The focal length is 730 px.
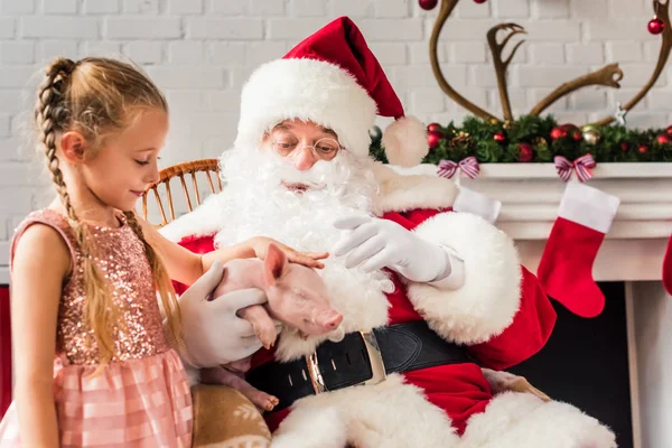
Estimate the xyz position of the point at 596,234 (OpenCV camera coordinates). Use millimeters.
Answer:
(719, 29, 2010)

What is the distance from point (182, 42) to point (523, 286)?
146 centimetres

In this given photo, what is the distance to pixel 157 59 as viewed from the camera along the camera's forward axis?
7.78 ft

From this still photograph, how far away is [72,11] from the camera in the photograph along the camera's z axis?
2354mm

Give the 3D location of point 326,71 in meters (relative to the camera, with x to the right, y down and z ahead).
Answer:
(-0.02, -0.33, 1.55)

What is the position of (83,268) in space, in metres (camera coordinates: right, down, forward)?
(-0.36, 0.06, 1.03)

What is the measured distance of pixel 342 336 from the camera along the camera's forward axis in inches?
49.9

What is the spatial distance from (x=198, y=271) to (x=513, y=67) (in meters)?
1.53

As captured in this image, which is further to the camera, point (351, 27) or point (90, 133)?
point (351, 27)

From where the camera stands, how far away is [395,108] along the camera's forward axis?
1.66m

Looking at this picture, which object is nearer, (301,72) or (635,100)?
(301,72)

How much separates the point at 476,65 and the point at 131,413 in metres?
1.81

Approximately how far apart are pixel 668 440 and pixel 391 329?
4.46 ft

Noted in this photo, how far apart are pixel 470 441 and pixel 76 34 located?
1841 millimetres

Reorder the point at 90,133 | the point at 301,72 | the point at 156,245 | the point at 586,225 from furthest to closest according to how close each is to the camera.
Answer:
the point at 586,225 > the point at 301,72 > the point at 156,245 > the point at 90,133

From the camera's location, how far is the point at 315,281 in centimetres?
118

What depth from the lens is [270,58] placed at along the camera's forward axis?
2400 millimetres

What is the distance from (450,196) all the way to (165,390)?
0.76 m

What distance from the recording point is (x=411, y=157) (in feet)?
5.31

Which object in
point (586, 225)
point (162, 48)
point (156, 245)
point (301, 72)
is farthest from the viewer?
point (162, 48)

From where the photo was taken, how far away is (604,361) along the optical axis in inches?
94.1

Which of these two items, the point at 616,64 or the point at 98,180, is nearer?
the point at 98,180

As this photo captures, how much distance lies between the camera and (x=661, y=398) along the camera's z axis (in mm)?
2248
